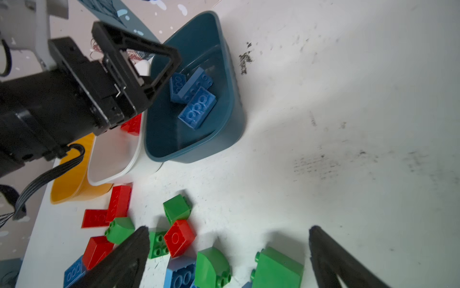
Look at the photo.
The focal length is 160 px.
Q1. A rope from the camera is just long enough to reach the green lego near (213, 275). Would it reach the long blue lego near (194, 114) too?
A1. No

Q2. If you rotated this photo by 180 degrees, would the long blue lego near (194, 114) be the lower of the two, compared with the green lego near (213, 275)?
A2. Yes

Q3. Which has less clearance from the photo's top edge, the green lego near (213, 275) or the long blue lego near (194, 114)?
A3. The long blue lego

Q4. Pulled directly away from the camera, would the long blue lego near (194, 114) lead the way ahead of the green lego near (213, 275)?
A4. Yes

